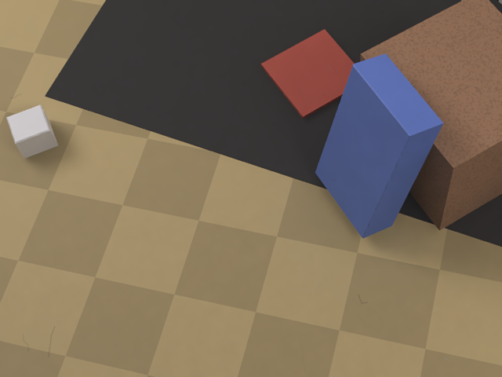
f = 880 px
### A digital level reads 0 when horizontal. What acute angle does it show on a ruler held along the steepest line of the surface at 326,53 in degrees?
0

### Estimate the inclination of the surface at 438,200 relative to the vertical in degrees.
0

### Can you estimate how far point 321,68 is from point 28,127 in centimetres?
18.5

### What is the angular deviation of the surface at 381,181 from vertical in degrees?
16

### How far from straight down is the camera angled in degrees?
29

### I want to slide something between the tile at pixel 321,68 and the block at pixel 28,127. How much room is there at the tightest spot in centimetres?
13.8

